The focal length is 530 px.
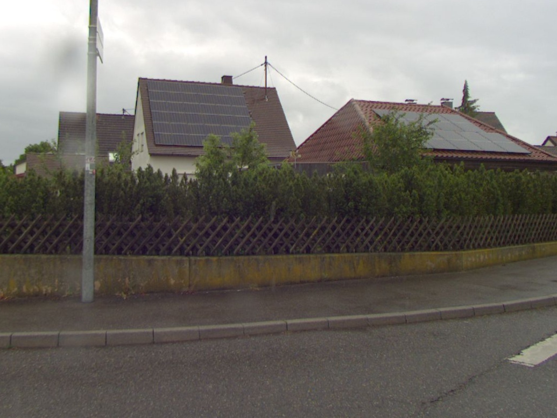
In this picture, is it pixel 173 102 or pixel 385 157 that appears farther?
pixel 173 102

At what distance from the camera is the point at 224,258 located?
7.93 m

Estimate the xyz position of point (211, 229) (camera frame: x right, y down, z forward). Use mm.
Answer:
(-997, 296, 7886)

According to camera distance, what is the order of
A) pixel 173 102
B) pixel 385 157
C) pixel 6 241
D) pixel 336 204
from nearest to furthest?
pixel 6 241
pixel 336 204
pixel 385 157
pixel 173 102

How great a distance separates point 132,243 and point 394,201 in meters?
4.58

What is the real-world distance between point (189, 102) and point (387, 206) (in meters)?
24.6

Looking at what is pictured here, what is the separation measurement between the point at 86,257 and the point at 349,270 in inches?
164

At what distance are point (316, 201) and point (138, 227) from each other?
2.97 m

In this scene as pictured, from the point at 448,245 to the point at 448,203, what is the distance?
2.43ft

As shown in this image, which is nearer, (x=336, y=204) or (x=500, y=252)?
(x=336, y=204)

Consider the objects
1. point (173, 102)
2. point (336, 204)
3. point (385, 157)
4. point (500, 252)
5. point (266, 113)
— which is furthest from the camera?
point (266, 113)

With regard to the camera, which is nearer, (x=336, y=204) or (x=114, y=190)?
(x=114, y=190)

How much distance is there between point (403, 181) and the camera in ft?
32.2

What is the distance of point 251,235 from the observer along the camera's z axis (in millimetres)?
8181

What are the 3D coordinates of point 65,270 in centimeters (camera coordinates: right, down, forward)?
(-306, 86, 741)

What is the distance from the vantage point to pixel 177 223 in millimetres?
7770

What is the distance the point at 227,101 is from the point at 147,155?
6.56 meters

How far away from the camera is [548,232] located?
42.5 feet

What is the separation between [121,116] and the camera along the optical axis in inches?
2052

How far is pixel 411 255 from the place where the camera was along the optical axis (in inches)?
372

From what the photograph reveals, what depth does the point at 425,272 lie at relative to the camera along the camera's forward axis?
9.52 metres

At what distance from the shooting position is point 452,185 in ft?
34.1

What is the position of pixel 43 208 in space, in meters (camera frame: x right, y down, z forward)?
(-3.48, 0.00, 7.53)
